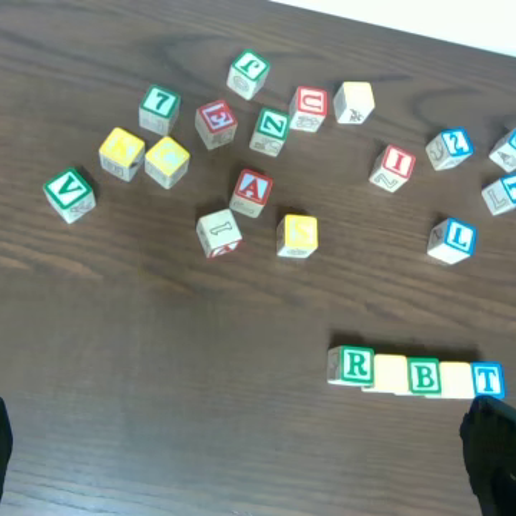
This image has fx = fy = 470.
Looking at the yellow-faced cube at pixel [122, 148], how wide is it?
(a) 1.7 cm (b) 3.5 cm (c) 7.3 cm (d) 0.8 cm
b
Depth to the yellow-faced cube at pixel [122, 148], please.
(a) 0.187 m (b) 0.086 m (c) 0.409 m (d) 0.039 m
c
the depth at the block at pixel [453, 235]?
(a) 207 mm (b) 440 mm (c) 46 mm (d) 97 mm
b
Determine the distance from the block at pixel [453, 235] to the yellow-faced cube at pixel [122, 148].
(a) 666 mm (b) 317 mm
b
